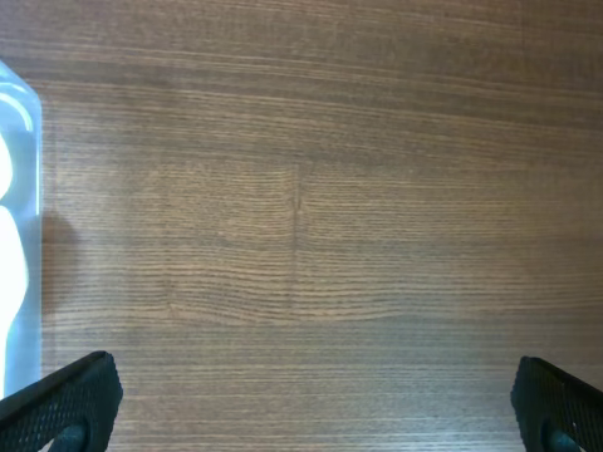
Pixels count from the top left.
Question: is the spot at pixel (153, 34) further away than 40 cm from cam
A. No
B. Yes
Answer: A. No

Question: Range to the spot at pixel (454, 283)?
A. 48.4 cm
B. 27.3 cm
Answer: B. 27.3 cm

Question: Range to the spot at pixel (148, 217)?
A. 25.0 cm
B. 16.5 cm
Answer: A. 25.0 cm

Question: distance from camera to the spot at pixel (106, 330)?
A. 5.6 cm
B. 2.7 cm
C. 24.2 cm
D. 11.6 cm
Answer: C. 24.2 cm

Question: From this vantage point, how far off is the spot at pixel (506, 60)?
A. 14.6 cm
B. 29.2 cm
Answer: B. 29.2 cm

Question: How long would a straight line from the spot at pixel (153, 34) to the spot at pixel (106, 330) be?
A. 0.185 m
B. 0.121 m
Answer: A. 0.185 m

